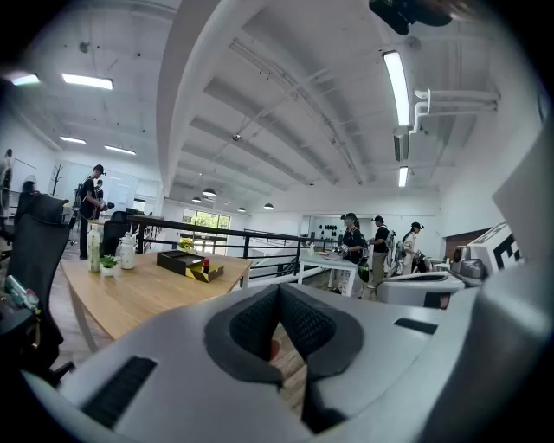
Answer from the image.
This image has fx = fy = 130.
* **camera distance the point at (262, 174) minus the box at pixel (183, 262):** 5.17 m
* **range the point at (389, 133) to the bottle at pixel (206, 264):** 4.03 m
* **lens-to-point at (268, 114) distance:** 2.47 m
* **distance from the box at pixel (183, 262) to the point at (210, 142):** 4.46 m
